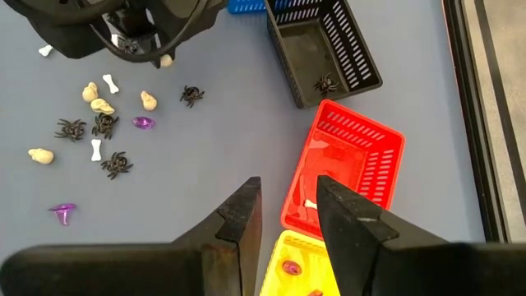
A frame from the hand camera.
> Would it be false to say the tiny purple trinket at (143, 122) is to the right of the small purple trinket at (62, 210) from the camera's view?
no
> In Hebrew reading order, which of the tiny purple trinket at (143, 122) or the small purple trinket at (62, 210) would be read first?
the tiny purple trinket
